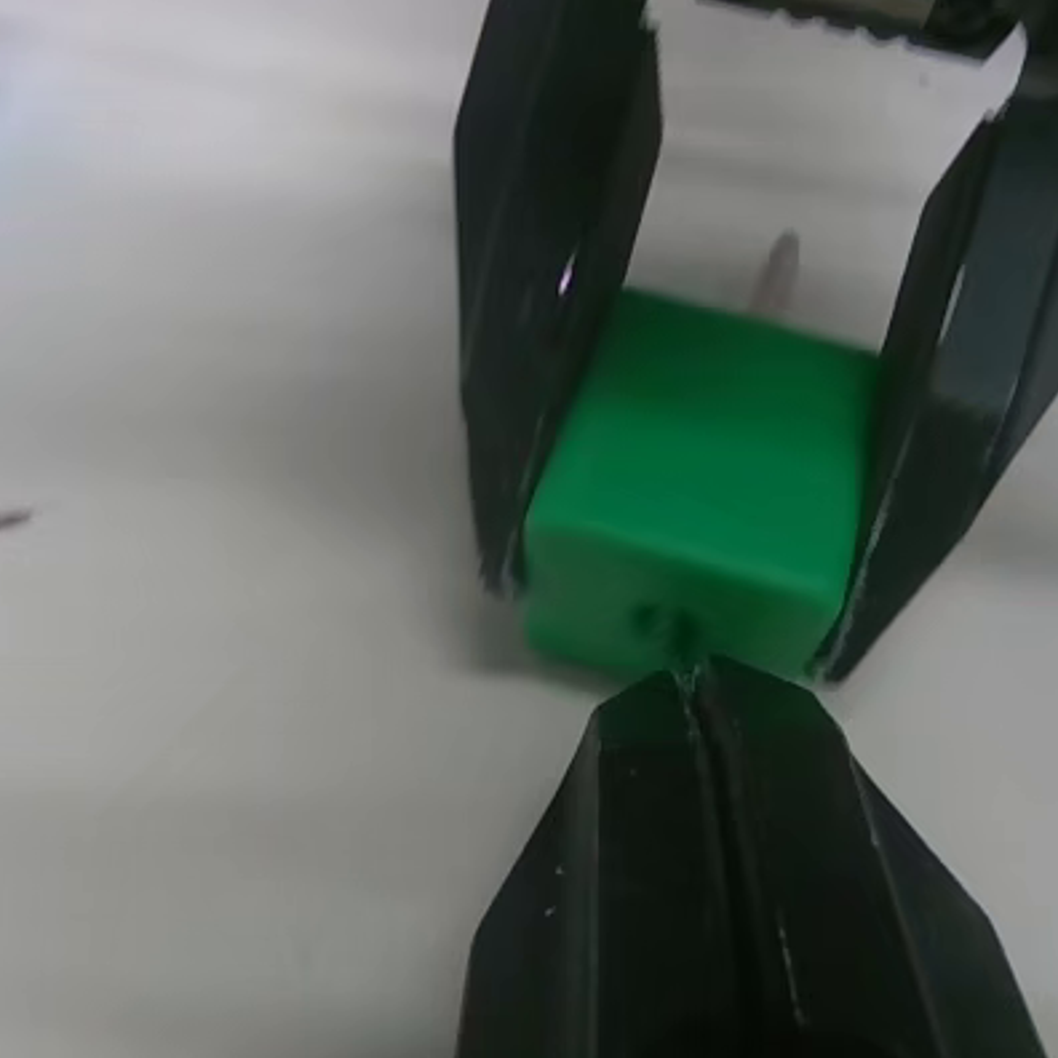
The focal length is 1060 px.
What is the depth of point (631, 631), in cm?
10.1
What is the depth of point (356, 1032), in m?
0.089
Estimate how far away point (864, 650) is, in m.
0.095
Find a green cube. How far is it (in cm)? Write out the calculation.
Position in the image: (695, 500)
Opposite edges: (549, 465), (855, 531)
Apparent span = sqrt((855 - 549)^2 + (531 - 465)^2) = 313 px
True span ≈ 2.7 cm
Depth = focal length * true span / apparent span = 1060 * 2.7 / 313 = 9.1 cm
